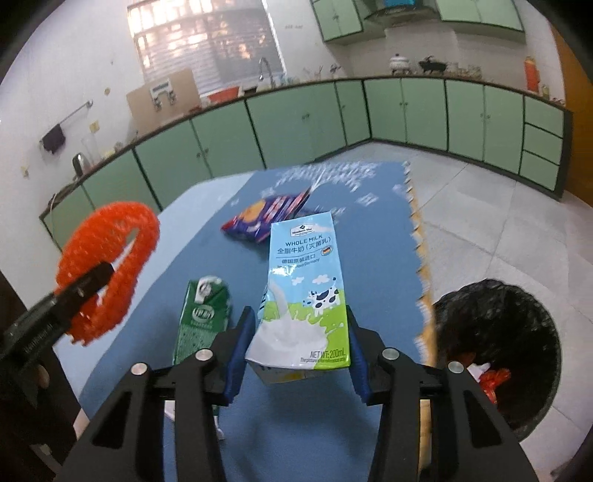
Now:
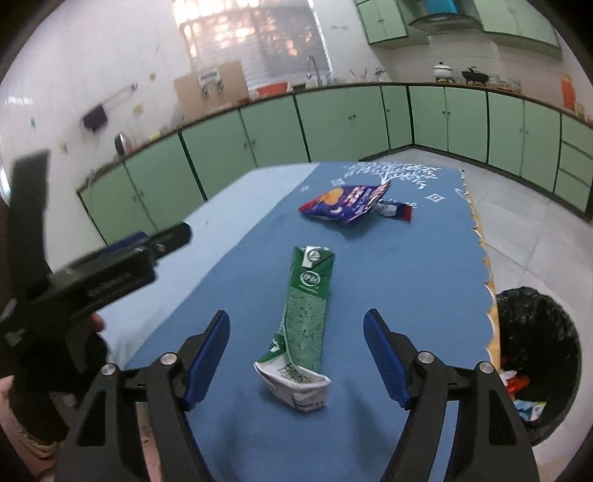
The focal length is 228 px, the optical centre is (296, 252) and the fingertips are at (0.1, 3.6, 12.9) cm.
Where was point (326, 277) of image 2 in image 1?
[221, 309]
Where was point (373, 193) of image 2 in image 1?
[292, 204]
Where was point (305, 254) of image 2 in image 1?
[198, 289]
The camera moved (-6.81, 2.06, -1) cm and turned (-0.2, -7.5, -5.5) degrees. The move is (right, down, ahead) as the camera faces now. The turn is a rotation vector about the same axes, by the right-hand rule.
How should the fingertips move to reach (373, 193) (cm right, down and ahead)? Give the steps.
In image 1: (292, 204)
Lens distortion: too large to triangulate
Depth: about 29.5 cm
Right of the camera: about 10.5 cm
Down from the camera: about -8.2 cm
Offset = (right, down, depth) - fingertips = (10.5, -8.2, 29.5) - (0.1, 3.6, 12.9) = (10.4, -11.8, 16.6) cm
Would closing now pinch that exact spot? no
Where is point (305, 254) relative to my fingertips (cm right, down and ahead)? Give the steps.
In image 1: (198, 289)
Lens distortion: too large to triangulate
Depth: about 19.3 cm
Right of the camera = (x - centre x) * depth / focal length = (305 - 296) * 19.3 / 228 = 0.8 cm
Down from the camera = (y - centre y) * depth / focal length = (254 - 252) * 19.3 / 228 = 0.2 cm
Offset = (right, down, depth) - fingertips = (0.8, 0.2, 19.3) - (0.1, 3.6, 12.9) = (0.7, -3.4, 6.4) cm
Would closing now pinch that exact spot? no
